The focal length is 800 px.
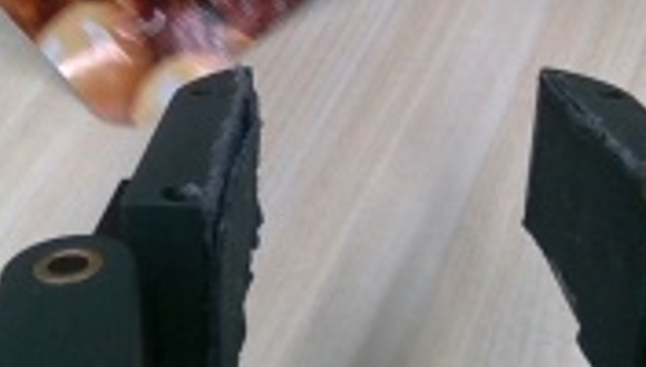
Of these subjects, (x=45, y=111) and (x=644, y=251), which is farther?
(x=45, y=111)

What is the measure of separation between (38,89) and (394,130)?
0.256ft

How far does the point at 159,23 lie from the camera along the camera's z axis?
0.17m

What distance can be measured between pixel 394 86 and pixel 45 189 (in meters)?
0.08

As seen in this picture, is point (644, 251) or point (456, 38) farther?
point (456, 38)

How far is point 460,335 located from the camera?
15.0 cm

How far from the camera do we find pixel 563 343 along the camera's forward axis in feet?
0.49

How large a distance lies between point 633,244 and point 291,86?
0.10m

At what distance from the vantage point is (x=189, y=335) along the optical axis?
0.08 m

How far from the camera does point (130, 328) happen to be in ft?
0.20

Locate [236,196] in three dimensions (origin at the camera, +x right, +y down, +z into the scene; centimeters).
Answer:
(-0.9, 0.1, 8.5)

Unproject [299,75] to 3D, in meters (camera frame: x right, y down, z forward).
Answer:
(-0.005, -0.024, 0.173)

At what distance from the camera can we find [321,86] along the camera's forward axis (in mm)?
172

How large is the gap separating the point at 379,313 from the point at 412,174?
0.03 metres

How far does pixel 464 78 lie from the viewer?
17.2 centimetres

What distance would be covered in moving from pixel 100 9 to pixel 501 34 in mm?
88

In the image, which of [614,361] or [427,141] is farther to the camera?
[427,141]

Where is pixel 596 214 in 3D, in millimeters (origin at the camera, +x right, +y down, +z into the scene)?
(29, 3, 85)

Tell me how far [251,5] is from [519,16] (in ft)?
0.20

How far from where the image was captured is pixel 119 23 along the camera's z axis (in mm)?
164

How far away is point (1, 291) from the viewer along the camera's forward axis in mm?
67
